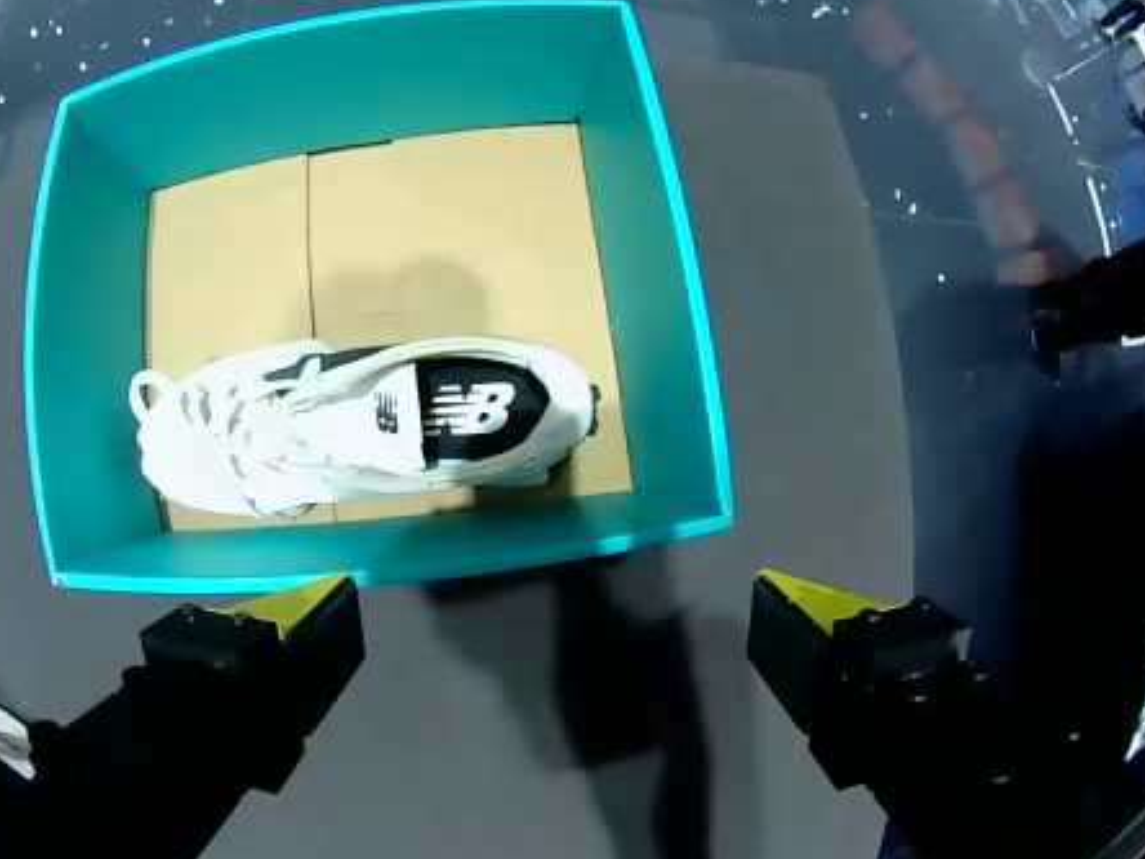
### If the camera were level and pointing due north, would the shoe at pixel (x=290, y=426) be toward the west or east?
Options: east | west
west

### If I push the shoe from its right side, will it move toward the centre or away from the centre of the photo?
Options: away from the centre | toward the centre
away from the centre

